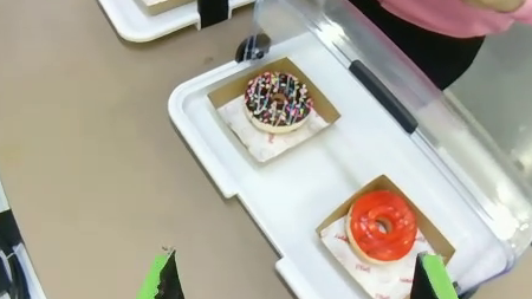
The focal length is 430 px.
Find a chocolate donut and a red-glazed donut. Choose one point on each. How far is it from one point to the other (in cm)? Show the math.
Chocolate donut: pixel (278, 101), depth ≈ 58.3 cm
Red-glazed donut: pixel (383, 228), depth ≈ 52.0 cm
Gap across the image ≈ 21.1 cm
Depth gap = 58.3 − 52.0 = 6.3 cm
Straight-line distance = √(gap across the image² + depth gap²) = √(21.1² + 6.3²) = 22.0 cm
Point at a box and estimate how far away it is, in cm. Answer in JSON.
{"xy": [377, 184], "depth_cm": 55.2}
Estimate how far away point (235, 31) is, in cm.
69.2
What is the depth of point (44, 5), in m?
0.661
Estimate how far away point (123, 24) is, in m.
0.631
